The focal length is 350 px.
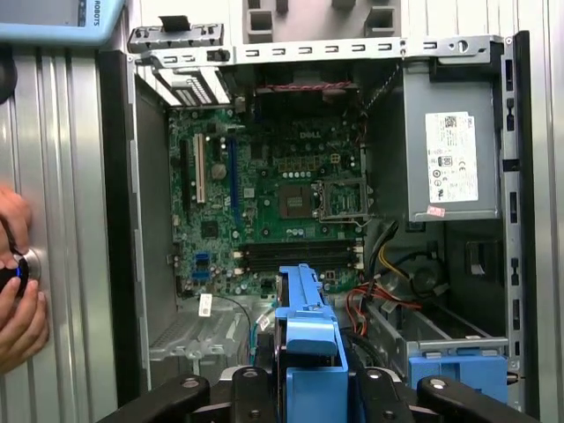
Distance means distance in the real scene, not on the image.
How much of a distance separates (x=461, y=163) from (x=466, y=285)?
6.46 inches

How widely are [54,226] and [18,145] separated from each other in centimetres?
11.9

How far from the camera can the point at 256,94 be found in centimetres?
31.0

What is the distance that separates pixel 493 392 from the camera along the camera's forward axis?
0.958ft

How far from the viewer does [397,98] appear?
0.32 metres

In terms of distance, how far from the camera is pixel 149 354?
301mm

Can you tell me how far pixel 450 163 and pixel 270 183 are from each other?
215 millimetres

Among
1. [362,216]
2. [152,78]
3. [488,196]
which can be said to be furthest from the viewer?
[362,216]

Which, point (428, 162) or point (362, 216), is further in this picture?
point (362, 216)

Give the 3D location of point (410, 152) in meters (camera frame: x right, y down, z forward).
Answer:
(0.112, -0.056, 0.303)

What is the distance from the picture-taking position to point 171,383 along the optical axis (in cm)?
10.4

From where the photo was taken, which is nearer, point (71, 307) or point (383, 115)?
point (383, 115)

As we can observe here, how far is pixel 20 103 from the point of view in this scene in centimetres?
46.2

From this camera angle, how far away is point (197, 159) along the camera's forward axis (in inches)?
16.90

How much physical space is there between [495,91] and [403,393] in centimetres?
29.0

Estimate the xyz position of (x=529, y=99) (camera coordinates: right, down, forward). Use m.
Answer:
(0.206, -0.098, 0.287)

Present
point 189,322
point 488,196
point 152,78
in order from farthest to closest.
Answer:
1. point 189,322
2. point 152,78
3. point 488,196

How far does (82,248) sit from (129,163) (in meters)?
0.24

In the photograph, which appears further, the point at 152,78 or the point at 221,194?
the point at 221,194

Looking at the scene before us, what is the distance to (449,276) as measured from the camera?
0.44 m

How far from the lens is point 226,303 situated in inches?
17.83

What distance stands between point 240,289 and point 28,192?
0.32 m

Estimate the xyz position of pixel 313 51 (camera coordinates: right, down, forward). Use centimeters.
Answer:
(2.6, -13.6, 28.7)
